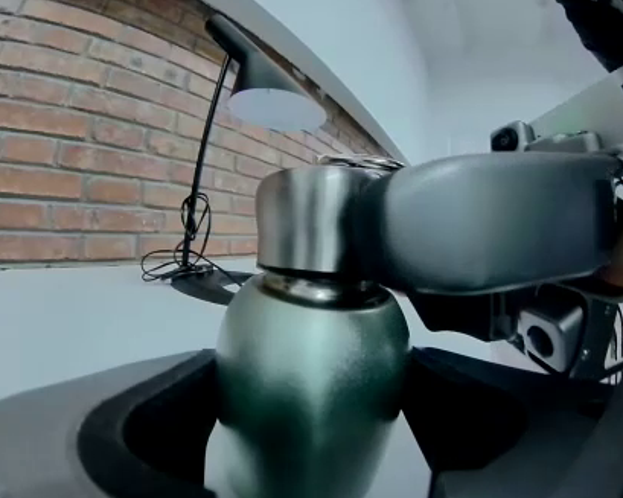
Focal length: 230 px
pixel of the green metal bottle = <314, 384>
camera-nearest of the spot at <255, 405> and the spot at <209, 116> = the spot at <255, 405>
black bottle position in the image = not in this picture
